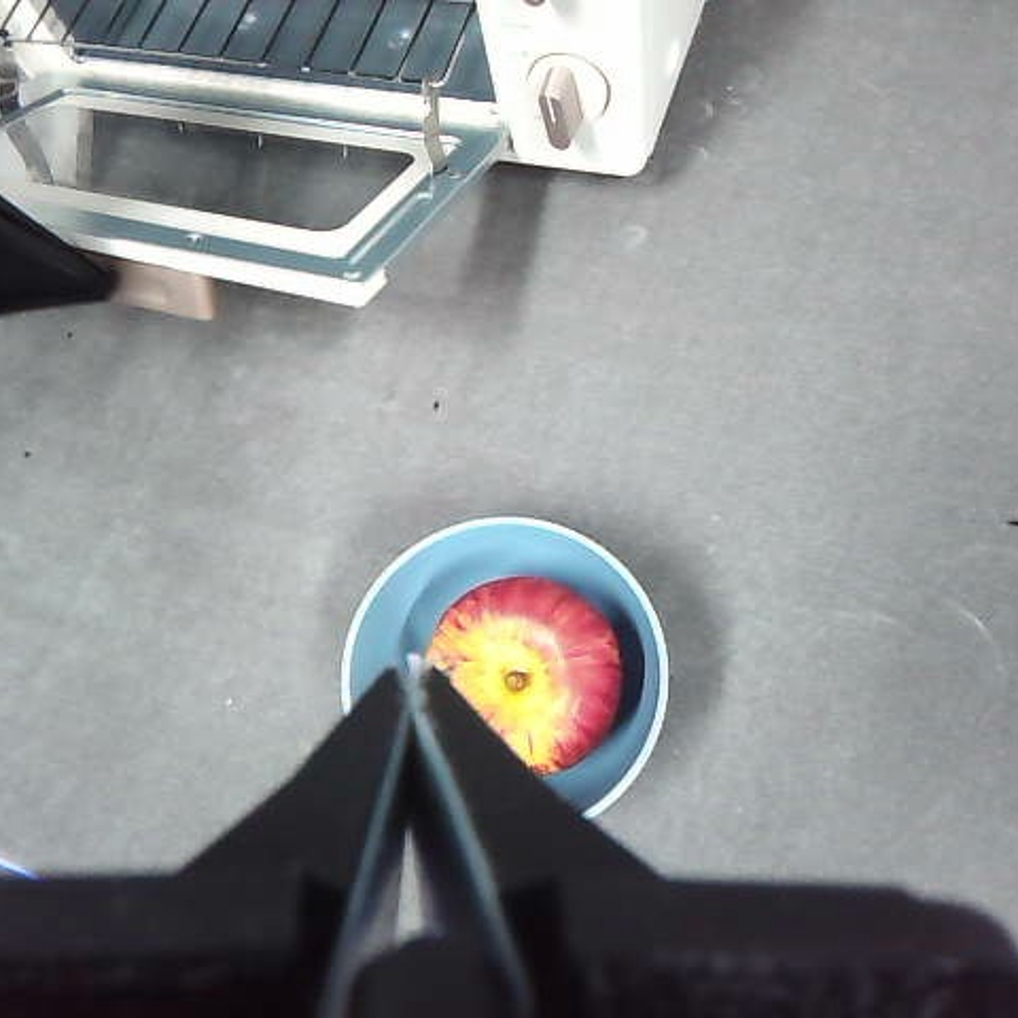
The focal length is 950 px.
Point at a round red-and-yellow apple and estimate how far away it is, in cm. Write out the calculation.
Location: (522, 645)
Edges: (471, 590), (605, 732)
Size in the image = sqrt((605 - 471)^2 + (732 - 590)^2) = 195 px
Actual size: about 7.0 cm
Distance = focal length * actual size / size in the image = 950 * 7.0 / 195 = 34.1 cm
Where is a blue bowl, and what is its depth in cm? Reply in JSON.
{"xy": [463, 556], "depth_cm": 38.9}
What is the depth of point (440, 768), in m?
0.099
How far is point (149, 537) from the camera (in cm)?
47.1
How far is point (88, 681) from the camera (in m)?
0.449
